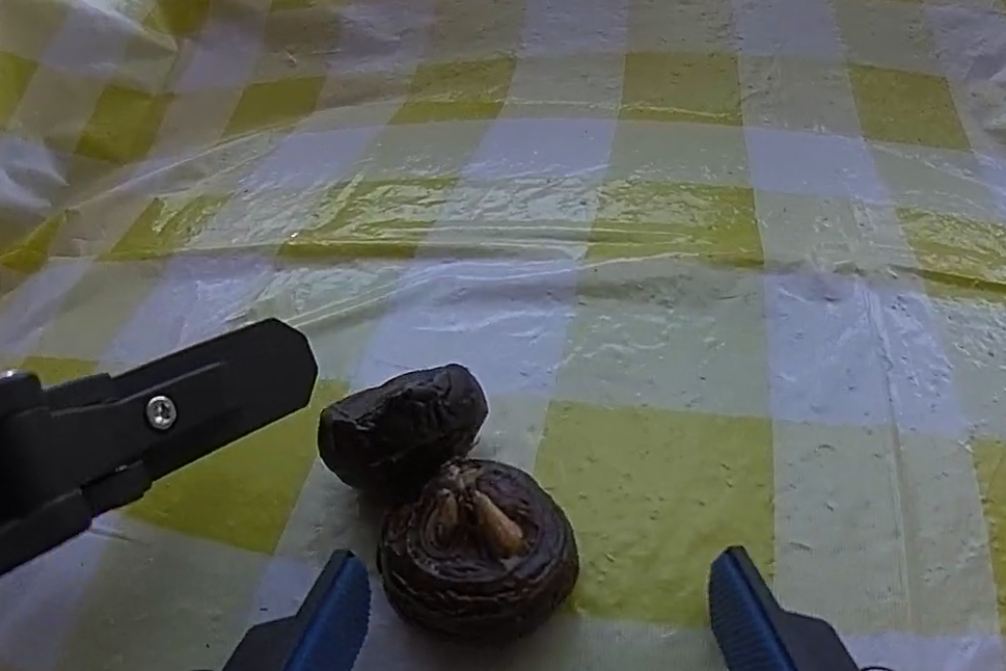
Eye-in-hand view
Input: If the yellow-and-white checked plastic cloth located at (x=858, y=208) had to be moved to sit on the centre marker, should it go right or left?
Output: Left
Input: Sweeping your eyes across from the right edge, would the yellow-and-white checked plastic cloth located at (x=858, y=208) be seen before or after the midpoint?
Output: Before
